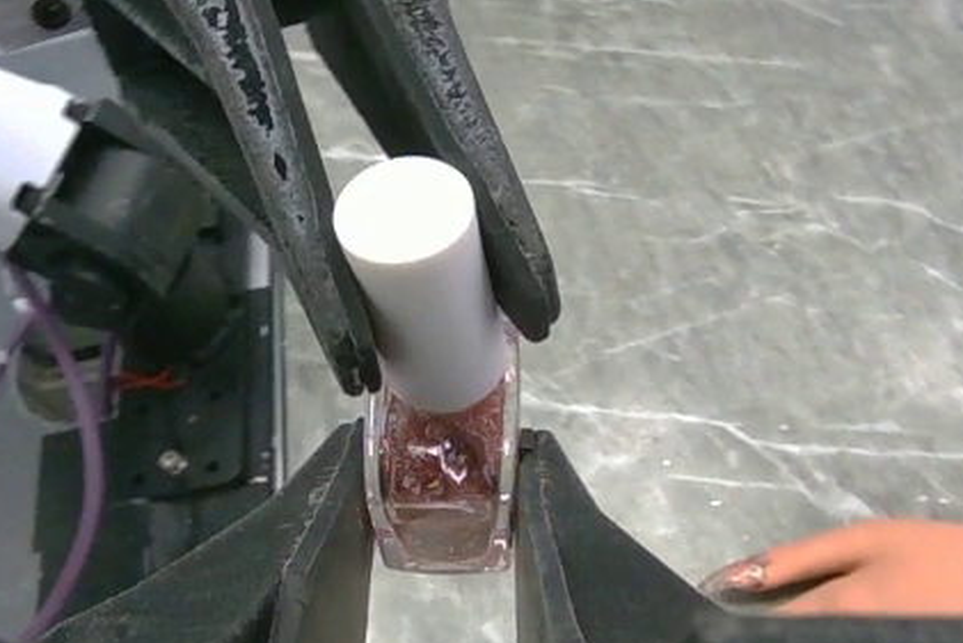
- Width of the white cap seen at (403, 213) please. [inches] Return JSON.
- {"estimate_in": 0.5}
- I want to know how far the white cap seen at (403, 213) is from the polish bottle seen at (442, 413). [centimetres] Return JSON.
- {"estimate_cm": 3.1}
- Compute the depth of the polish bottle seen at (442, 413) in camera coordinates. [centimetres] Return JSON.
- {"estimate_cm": 12.8}
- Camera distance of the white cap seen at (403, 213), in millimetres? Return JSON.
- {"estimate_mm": 108}
